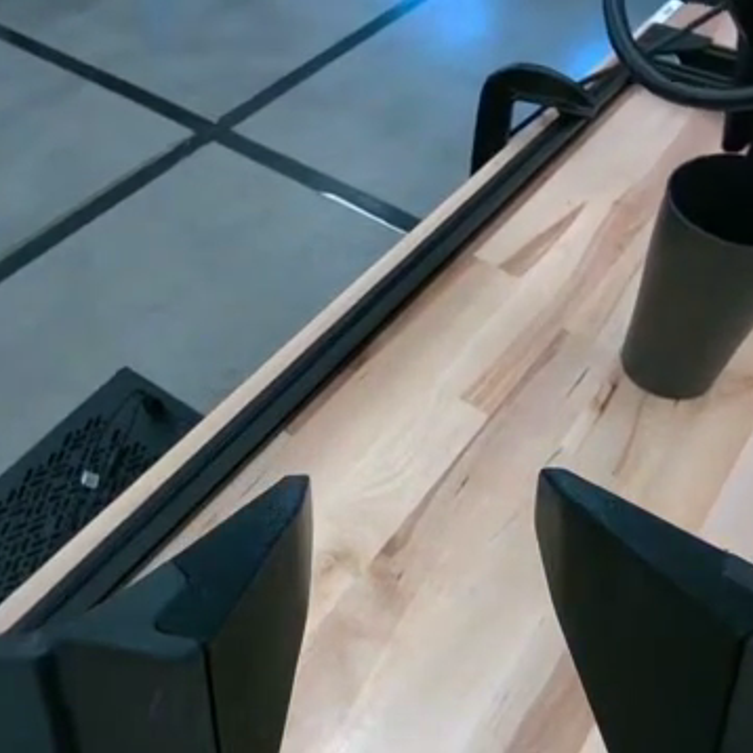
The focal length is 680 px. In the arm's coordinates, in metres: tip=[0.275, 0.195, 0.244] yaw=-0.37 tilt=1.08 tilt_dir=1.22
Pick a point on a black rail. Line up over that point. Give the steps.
Black rail: at (373, 314)
Spot straight below the gripper: below the image
Error right in the image ≈ -0.007 m
Error up in the image ≈ 0.285 m
Image right, in the arm's axes = (cos(yaw), sin(yaw)) = (cos(-0.37), sin(-0.37)) = (0.932, -0.362)
Image up, in the arm's axes = (-sin(yaw), cos(yaw)) = (0.362, 0.932)
Move = error right × image right + error up × image up = -0.007 × (0.932, -0.362) + 0.285 × (0.362, 0.932) = (0.097, 0.268) m
New position = tip + move = (0.275, 0.195) + (0.097, 0.268) = (0.372, 0.463) m
Length of the move = √(0.097² + 0.268²) = 0.285 m
Lined up already (within 0.02 m)? 0.285 ≥ 0.02, so no
